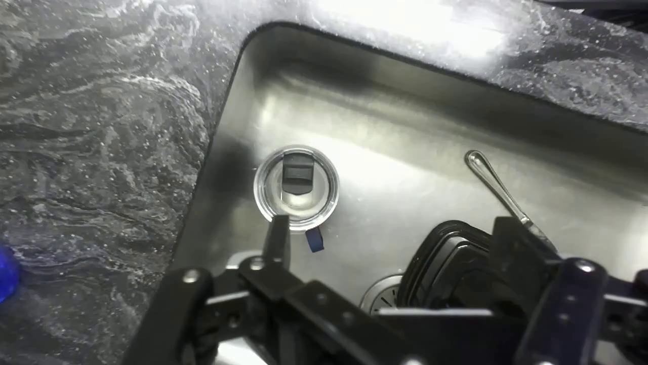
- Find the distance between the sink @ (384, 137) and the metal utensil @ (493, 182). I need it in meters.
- I get 0.150 m.
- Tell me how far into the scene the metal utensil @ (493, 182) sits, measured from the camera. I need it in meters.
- 0.475 m.
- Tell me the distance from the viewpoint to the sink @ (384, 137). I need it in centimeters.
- It's about 48.3 cm away.
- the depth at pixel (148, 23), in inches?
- I'd say 13.5 in.
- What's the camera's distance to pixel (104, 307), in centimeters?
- That's 34.3 cm.
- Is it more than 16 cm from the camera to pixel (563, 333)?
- No
